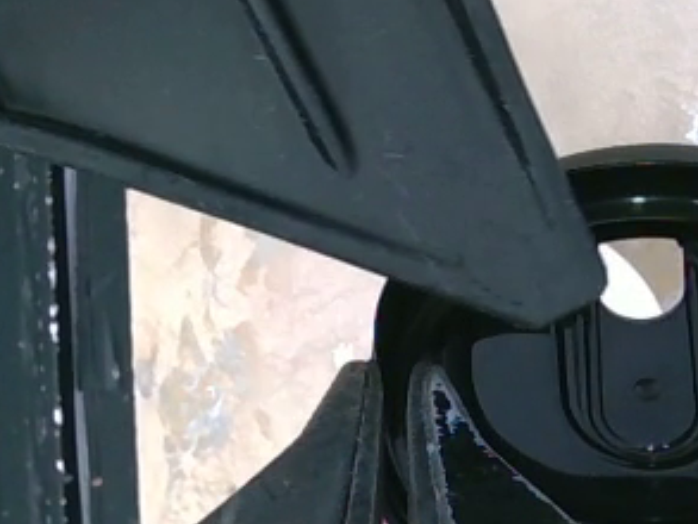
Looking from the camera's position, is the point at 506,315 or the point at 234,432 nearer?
the point at 506,315

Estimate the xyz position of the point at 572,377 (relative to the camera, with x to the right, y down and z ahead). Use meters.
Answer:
(0.035, 0.018, 0.143)

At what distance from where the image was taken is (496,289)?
0.379 ft

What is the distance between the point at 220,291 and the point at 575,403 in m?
0.29

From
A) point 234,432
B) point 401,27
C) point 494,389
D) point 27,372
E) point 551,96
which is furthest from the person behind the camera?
point 27,372

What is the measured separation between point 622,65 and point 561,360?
0.23m

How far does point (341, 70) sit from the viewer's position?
11.1 cm

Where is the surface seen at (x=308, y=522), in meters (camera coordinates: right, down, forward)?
(-0.004, 0.023, 0.084)

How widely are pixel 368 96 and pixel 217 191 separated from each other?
21 millimetres

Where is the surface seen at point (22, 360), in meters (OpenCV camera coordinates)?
(-0.156, 0.048, 0.459)

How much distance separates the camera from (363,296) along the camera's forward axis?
38.8cm

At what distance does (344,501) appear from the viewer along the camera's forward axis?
8.9 centimetres

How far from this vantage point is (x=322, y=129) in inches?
4.40

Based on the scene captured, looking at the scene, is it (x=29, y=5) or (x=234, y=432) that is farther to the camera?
(x=234, y=432)

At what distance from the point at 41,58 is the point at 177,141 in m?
0.02

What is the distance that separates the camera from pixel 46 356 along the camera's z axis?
45.5cm

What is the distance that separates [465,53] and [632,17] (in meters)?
0.26

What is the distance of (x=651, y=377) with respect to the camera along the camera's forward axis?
14.3 centimetres

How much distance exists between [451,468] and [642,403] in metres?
0.06

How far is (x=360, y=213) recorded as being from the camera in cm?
11.4

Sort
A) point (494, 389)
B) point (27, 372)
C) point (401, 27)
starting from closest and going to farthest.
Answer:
point (401, 27) < point (494, 389) < point (27, 372)

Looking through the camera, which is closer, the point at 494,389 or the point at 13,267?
the point at 494,389

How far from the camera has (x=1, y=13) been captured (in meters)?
0.11
